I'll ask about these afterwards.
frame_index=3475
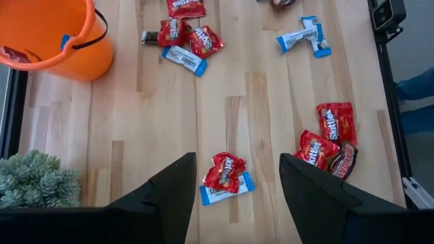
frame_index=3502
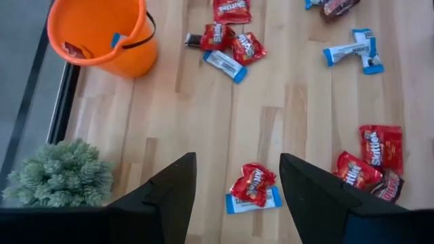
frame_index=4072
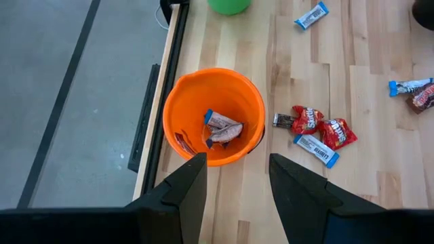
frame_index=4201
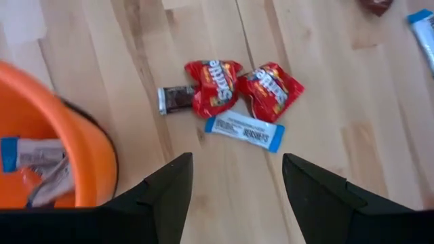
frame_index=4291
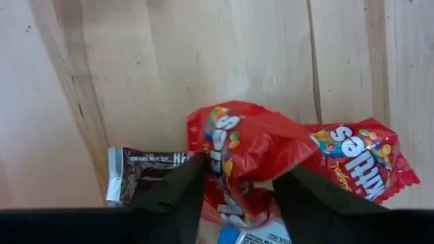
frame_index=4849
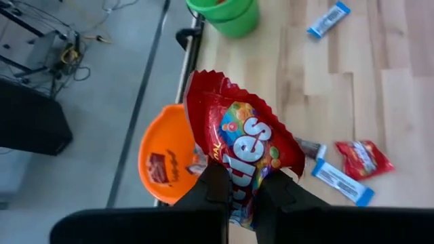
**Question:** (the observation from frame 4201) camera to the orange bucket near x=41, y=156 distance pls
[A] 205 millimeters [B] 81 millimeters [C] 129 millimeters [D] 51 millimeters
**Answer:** A

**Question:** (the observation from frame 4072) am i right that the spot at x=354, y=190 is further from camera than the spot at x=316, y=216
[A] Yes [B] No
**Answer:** A

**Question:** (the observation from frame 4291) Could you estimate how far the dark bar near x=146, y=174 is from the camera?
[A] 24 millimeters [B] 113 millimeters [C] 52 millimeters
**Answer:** B

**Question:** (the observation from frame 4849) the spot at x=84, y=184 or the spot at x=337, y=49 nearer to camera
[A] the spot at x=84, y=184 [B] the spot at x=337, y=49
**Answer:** B

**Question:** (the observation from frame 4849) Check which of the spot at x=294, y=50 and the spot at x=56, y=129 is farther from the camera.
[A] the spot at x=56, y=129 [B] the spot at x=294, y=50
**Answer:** A

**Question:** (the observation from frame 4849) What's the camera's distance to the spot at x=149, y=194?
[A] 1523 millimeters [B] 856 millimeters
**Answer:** A

